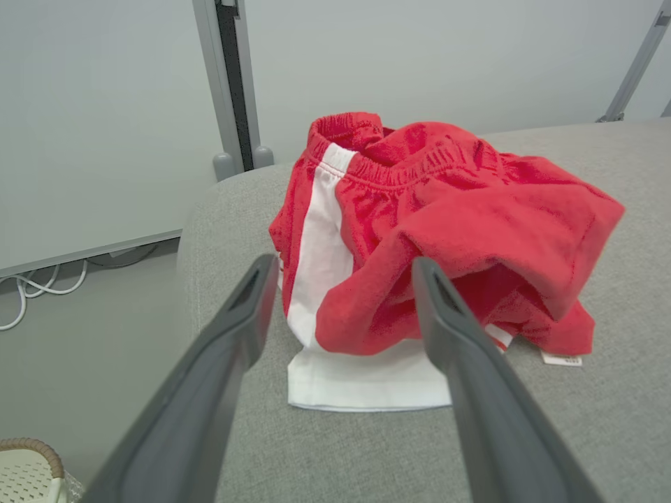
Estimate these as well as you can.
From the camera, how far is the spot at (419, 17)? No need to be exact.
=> 613mm.
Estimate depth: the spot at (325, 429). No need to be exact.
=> 203mm.
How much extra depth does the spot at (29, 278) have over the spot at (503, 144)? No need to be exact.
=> 255mm.
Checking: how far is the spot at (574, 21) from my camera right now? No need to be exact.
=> 710mm.
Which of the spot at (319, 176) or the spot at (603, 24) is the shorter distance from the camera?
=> The spot at (319, 176).
